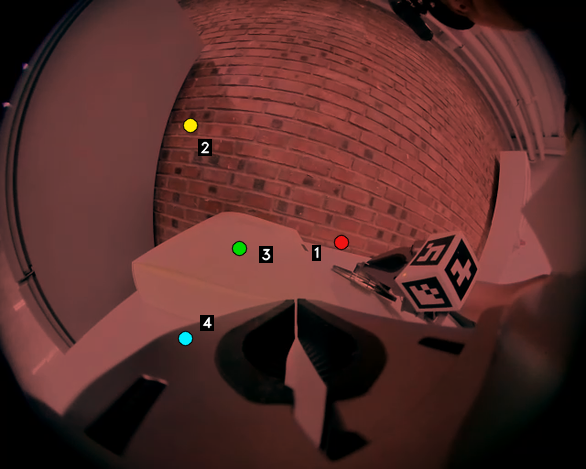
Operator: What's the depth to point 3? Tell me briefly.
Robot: Point 3 is at a depth of 20.7 cm.
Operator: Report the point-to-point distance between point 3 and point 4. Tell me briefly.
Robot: The straight-line distance between point 3 and point 4 is 16.9 cm.
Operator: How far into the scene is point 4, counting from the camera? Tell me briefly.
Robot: Point 4 is at a depth of 4.4 cm.
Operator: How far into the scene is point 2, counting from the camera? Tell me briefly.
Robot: Looking through the camera, point 2 is about 39.7 cm away.
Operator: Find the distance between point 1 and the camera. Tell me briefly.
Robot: By my estimate, point 1 is 56.0 cm from the camera.
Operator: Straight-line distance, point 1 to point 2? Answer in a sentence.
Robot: The actual distance between point 1 and point 2 is close to 80.1 cm.
